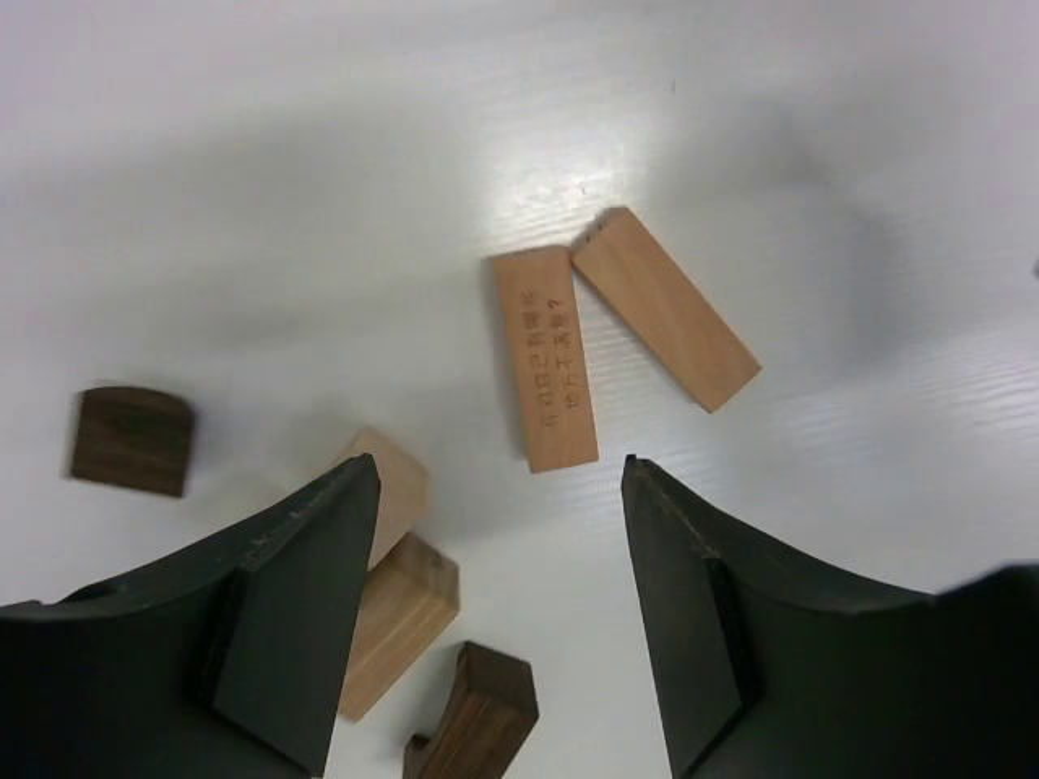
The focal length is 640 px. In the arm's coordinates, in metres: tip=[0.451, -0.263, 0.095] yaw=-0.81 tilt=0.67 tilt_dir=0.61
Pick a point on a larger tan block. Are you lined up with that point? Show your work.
Larger tan block: at (401, 474)
Going straight down, the gripper lands at: (479, 397)
Offset right in the image: about -0.027 m
Offset up in the image: about -0.020 m
Image right, in the arm's axes = (cos(yaw), sin(yaw)) = (cos(-0.81), sin(-0.81)) = (0.689, -0.724)
Image up, in the arm's axes = (-sin(yaw), cos(yaw)) = (0.724, 0.689)
Move = offset right * image right + offset up * image up = -0.027 * (0.689, -0.724) + (-0.020) * (0.724, 0.689) = (-0.033, 0.006) m
New position = tip + move = (0.451, -0.263) + (-0.033, 0.006) = (0.418, -0.257) m
Distance to move = sqrt((-0.033)^2 + 0.006^2) = 0.034 m
Lined up (within 0.02 m)? 0.034 >= 0.02, so no
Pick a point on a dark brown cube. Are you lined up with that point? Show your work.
Dark brown cube: at (135, 430)
Going straight down, the gripper lands at: (479, 397)
Offset right in the image: about -0.110 m
Offset up in the image: about -0.003 m
Image right, in the arm's axes = (cos(yaw), sin(yaw)) = (cos(-0.81), sin(-0.81)) = (0.689, -0.724)
Image up, in the arm's axes = (-sin(yaw), cos(yaw)) = (0.724, 0.689)
Move = offset right * image right + offset up * image up = -0.110 * (0.689, -0.724) + (-0.003) * (0.724, 0.689) = (-0.078, 0.078) m
New position = tip + move = (0.451, -0.263) + (-0.078, 0.078) = (0.373, -0.185) m
Distance to move = sqrt((-0.078)^2 + 0.078^2) = 0.110 m
Lined up (within 0.02 m)? 0.110 >= 0.02, so no
